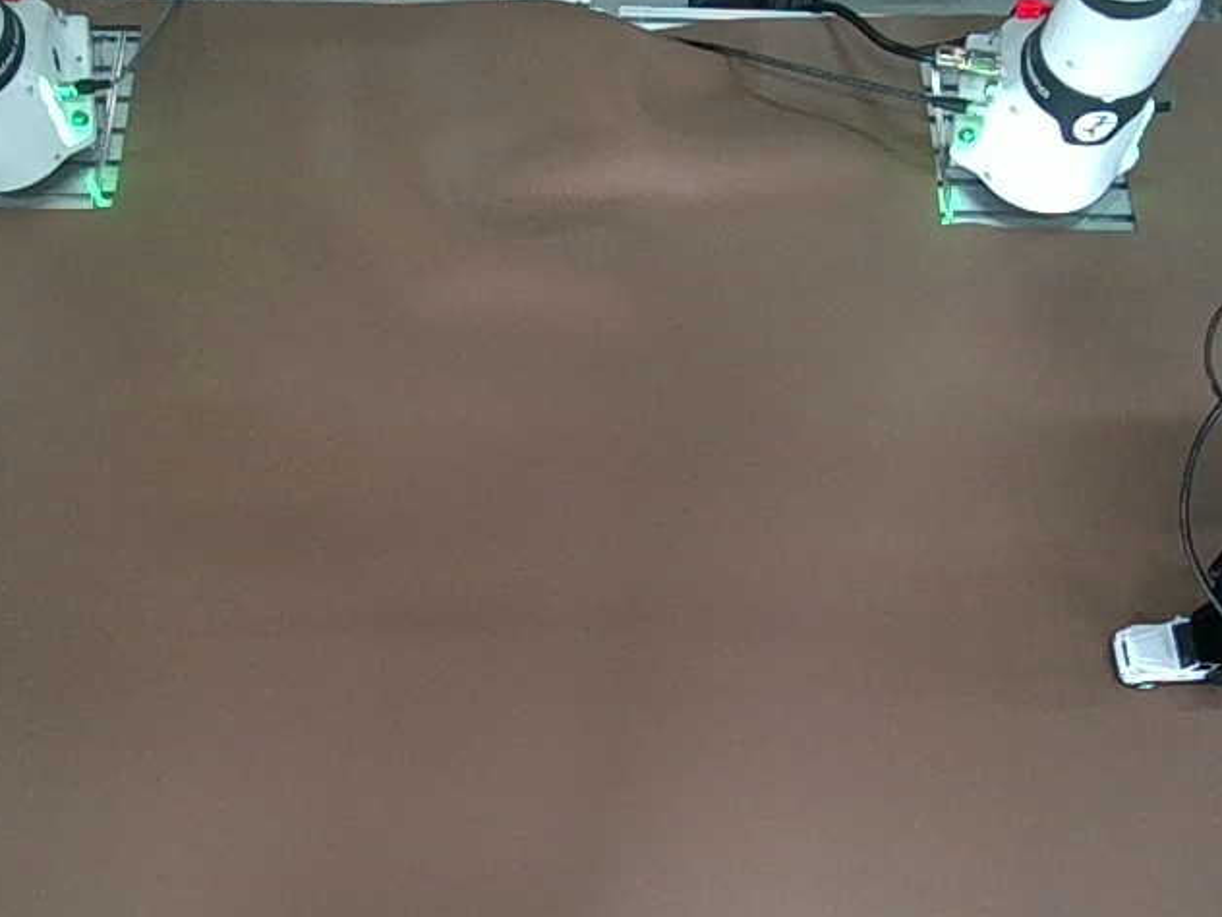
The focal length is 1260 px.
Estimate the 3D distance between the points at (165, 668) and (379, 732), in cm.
19.8
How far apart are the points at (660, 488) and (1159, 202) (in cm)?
59.3
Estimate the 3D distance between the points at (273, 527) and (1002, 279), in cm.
73.4
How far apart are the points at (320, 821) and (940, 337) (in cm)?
73.0
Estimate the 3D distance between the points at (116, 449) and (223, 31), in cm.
48.7
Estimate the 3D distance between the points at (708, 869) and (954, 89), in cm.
81.5
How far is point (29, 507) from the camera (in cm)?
114.6
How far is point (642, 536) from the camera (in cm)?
113.7
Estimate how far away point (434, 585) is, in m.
1.121
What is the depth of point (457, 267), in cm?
121.4
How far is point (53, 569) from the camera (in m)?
1.127
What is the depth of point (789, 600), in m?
1.116
